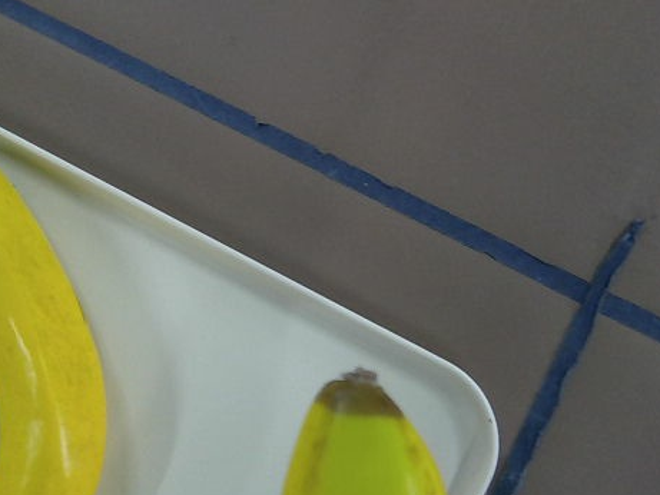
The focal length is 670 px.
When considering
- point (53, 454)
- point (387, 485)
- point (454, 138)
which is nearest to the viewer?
point (387, 485)

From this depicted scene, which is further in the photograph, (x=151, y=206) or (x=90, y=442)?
(x=151, y=206)

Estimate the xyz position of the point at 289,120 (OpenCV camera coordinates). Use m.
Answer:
(-0.018, -0.058, 0.307)

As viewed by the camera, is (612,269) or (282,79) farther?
(282,79)

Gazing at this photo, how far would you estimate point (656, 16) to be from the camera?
0.310 metres

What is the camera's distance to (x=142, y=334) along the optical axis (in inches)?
11.45

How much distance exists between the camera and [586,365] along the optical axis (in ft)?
0.932

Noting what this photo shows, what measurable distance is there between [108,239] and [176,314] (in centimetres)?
4.7

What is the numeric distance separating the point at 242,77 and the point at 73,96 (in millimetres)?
80

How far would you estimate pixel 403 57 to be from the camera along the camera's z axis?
0.311 m

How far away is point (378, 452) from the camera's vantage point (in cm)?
13.3

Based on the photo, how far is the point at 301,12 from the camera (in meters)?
0.316

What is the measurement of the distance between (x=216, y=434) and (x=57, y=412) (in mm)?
66

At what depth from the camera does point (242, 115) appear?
1.013ft

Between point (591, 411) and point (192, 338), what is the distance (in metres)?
0.173

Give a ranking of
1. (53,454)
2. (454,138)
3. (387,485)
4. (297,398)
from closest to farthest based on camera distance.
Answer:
(387,485) < (53,454) < (297,398) < (454,138)

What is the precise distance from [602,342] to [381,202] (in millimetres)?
112

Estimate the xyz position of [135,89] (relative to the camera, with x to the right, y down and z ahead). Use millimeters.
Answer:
(-91, -74, 313)

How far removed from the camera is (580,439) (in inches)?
10.97

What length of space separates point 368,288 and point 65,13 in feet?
0.643

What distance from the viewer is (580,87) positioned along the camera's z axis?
1.001ft

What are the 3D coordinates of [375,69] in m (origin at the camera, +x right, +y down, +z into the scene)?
(0.021, -0.082, 0.310)
